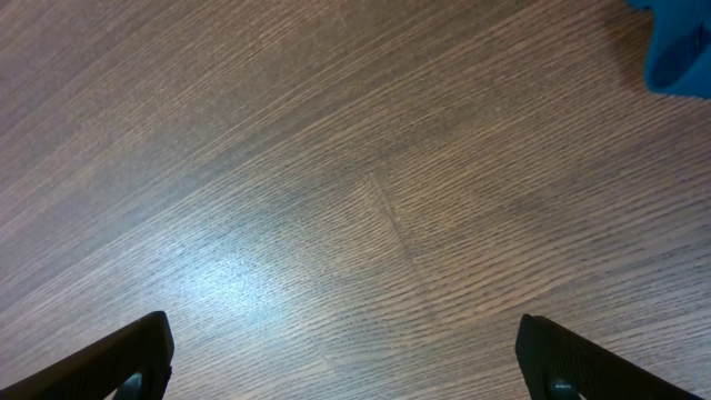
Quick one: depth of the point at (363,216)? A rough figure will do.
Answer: 216 mm
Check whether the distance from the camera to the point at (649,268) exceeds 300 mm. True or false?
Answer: False
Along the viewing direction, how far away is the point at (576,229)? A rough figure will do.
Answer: 184 mm
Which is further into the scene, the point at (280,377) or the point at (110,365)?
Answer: The point at (280,377)
